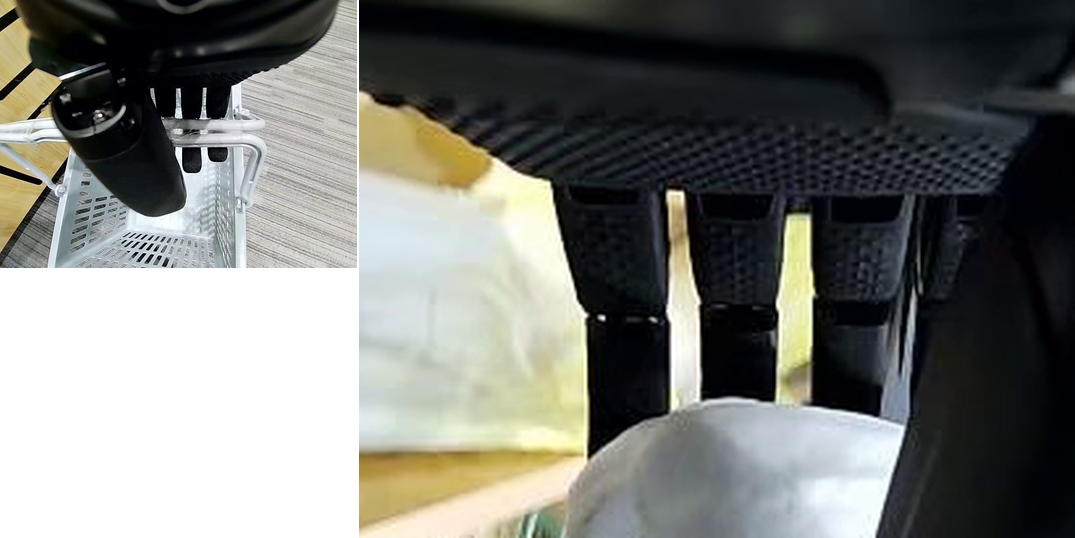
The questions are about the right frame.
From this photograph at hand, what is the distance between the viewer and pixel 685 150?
3.44 inches

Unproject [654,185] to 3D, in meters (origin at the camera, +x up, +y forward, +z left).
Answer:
(0.009, 0.097, 0.007)

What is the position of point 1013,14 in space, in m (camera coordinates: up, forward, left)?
(0.014, 0.047, -0.017)

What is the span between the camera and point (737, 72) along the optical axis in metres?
0.055

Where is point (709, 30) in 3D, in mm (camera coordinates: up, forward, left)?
(14, 52, 0)

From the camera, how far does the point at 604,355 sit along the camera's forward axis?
14.8cm

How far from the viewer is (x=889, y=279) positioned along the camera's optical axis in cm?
14.1

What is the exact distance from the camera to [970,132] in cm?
7.8

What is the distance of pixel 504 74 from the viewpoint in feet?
0.195

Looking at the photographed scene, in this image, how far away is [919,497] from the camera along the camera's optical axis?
5.6 cm

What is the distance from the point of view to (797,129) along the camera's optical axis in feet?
0.256

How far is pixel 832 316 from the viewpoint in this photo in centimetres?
14.9
